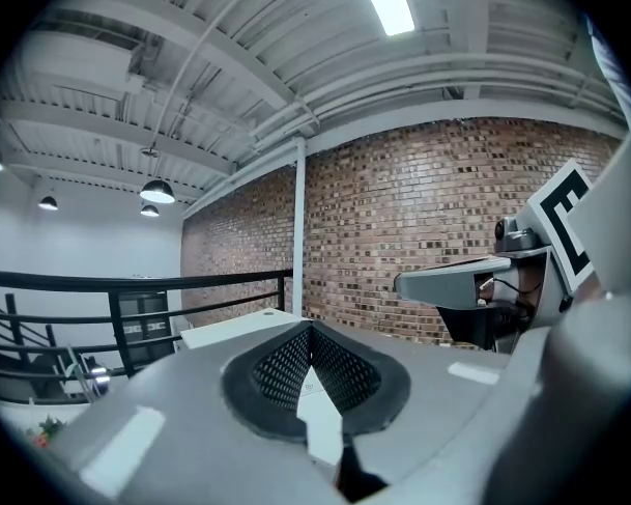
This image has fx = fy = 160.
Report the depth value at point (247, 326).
2.5 feet.
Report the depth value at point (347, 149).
4.9 feet.
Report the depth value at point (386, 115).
4.1 feet.
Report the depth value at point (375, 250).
4.4 feet.
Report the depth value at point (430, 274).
0.4 feet.
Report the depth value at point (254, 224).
7.5 feet.
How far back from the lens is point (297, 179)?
5.4 feet.
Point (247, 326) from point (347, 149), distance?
6.0 feet.
